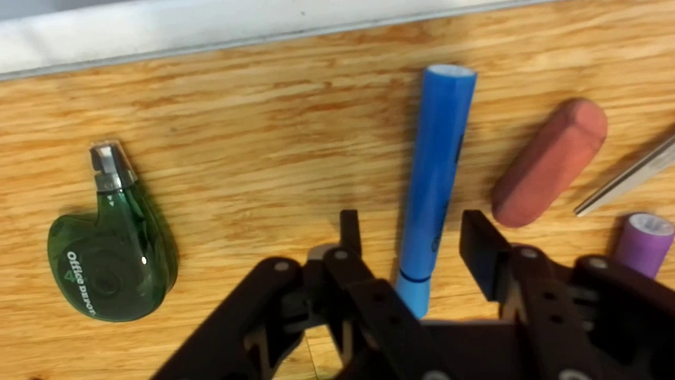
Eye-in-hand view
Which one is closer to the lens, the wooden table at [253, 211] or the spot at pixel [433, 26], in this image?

The spot at pixel [433, 26]

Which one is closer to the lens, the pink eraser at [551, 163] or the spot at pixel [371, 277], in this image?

The spot at pixel [371, 277]

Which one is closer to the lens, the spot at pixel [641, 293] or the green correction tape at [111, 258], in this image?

The spot at pixel [641, 293]

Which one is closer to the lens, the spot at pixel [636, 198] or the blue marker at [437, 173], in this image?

The blue marker at [437, 173]

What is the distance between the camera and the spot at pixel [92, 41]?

14.4 cm

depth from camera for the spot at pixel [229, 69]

14.0 cm

